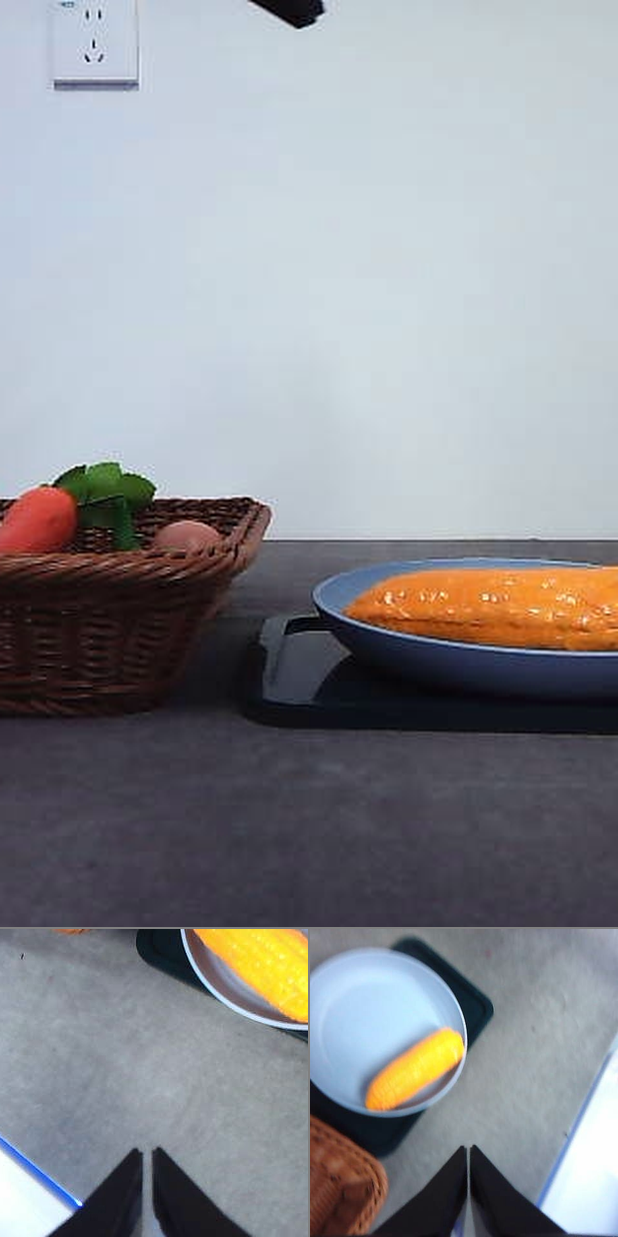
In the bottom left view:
- In this picture, how far from the camera is the corn near x=266, y=954? Roughly is fine. Spell it out.
- twenty-nine centimetres
- distance camera the spot at pixel x=207, y=940
Roughly is fine. Spell it out.
- thirty-one centimetres
- Where along the depth axis is the spot at pixel x=20, y=1199, counting from the camera? Roughly is fine. Spell it out.
- thirty-eight centimetres
- Give me the range from the camera to the spot at pixel x=277, y=1124. Roughly is fine. Spell it out.
- thirty-one centimetres
